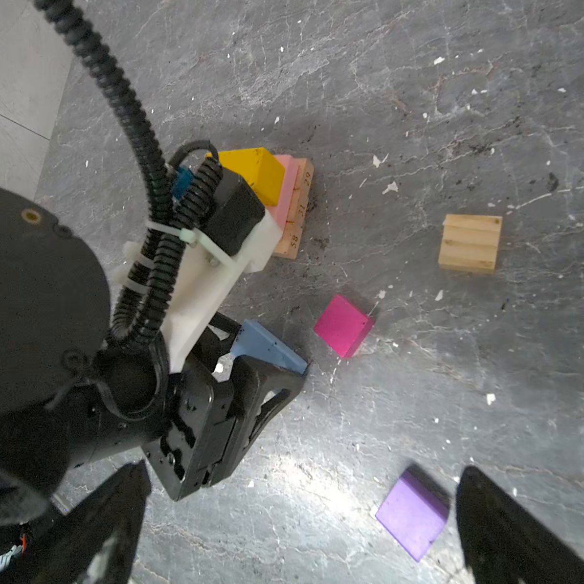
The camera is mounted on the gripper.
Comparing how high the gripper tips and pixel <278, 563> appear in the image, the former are higher.
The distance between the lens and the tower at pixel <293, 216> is 25.6 centimetres.
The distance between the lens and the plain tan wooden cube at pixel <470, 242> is 19.0 centimetres.
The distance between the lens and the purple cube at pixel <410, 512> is 18.3 centimetres.
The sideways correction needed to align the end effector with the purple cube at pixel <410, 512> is 6.2 centimetres right.
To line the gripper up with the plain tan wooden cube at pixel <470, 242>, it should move 10.0 centimetres right and 2.6 centimetres up.
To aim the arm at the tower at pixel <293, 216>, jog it 0.4 centimetres left and 2.2 centimetres up.
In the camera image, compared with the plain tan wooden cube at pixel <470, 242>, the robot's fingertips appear lower.
